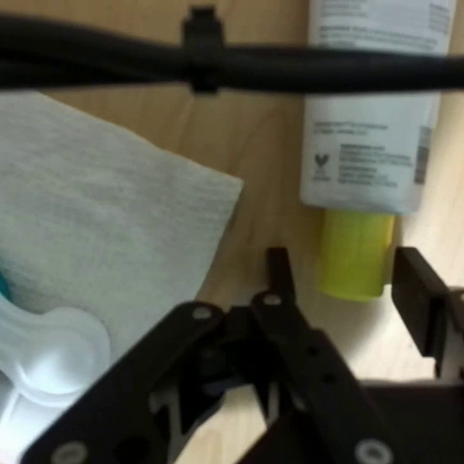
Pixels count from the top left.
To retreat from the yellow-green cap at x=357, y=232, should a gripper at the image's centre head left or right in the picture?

left

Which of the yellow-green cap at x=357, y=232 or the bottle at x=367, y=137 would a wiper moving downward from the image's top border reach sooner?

the bottle

